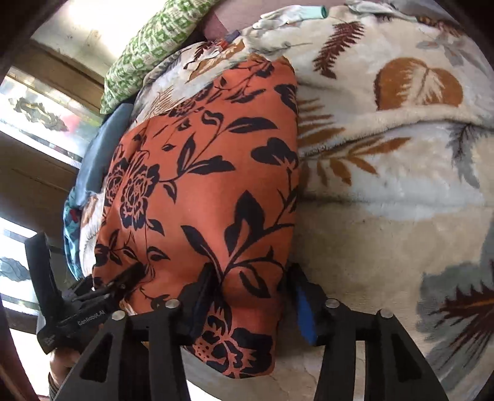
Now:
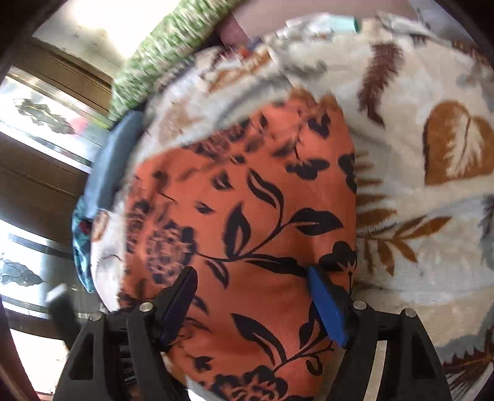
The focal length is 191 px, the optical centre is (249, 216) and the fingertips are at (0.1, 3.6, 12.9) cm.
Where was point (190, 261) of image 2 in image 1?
[152, 190]
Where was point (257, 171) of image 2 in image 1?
[210, 110]
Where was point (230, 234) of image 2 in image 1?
[182, 156]
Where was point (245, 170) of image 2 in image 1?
[202, 112]
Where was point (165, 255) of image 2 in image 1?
[134, 194]
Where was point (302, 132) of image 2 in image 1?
[251, 80]
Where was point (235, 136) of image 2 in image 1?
[200, 96]
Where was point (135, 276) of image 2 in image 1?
[109, 226]
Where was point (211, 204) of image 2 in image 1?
[173, 142]
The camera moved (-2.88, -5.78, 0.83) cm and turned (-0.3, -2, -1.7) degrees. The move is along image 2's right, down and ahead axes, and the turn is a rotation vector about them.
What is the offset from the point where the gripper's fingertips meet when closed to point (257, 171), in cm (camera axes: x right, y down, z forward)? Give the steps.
Same point in image 1: (210, 110)
Lens distortion: too large to triangulate
Depth by eye: about 12.7 cm
Right of the camera = (x - centre x) * depth / focal length = (257 - 249) * 12.7 / 191 = 0.5 cm
Down from the camera = (y - centre y) * depth / focal length = (171 - 216) * 12.7 / 191 = -3.0 cm
From the fingertips = (right, down, depth) - fingertips = (0.5, -3.0, 12.7) - (0.1, 3.6, 12.9) = (0.4, -6.6, -0.2) cm
Between the fingers? no
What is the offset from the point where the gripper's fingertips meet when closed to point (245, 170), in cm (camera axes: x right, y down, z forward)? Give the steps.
Same point in image 1: (202, 112)
Lens distortion: too large to triangulate
Depth by eye: about 13.2 cm
Right of the camera = (x - centre x) * depth / focal length = (245 - 249) * 13.2 / 191 = -0.3 cm
Down from the camera = (y - centre y) * depth / focal length = (170 - 216) * 13.2 / 191 = -3.2 cm
From the fingertips = (right, down, depth) - fingertips = (-0.3, -3.2, 13.2) - (0.1, 3.6, 12.9) = (-0.4, -6.8, 0.3) cm
Between the fingers? no
